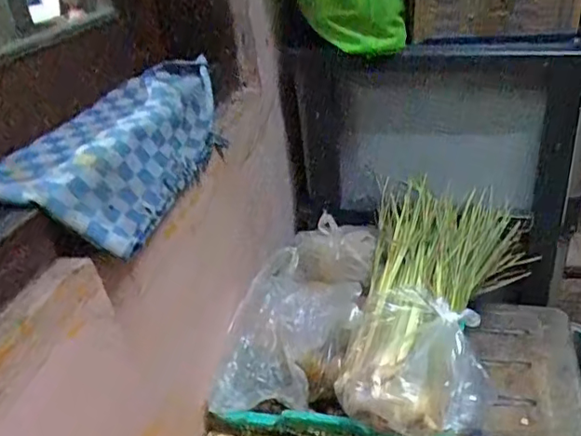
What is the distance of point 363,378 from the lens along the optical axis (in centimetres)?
65.7

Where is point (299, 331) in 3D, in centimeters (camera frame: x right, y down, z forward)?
(1.2, 14.5, 73.4)

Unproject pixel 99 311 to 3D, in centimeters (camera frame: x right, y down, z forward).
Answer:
(-16.2, 8.0, 50.9)

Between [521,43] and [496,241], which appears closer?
[521,43]

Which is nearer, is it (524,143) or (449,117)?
(449,117)

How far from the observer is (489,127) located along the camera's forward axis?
0.992 m

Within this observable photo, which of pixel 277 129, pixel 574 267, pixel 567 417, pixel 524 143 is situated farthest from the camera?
pixel 574 267

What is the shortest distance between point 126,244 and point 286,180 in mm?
466

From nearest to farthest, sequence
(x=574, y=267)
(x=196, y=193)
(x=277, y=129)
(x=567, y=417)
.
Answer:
(x=196, y=193), (x=567, y=417), (x=277, y=129), (x=574, y=267)

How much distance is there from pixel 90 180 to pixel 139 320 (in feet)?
0.469

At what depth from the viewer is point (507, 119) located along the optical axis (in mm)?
1004

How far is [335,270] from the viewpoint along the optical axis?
844mm

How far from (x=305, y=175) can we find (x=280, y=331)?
0.305 meters

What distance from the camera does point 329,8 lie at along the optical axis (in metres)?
0.787

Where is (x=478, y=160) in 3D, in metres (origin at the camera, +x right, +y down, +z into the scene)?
(0.383, -0.117, 1.143)

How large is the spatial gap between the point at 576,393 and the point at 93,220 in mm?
708

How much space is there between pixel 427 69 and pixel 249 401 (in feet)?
1.811

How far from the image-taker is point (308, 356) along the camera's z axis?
27.52 inches

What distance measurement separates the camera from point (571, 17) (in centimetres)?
77.8

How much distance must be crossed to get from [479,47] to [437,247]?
294 mm

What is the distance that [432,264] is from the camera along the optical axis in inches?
32.25

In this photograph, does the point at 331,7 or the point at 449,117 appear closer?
the point at 331,7

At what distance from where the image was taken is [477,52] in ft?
2.695
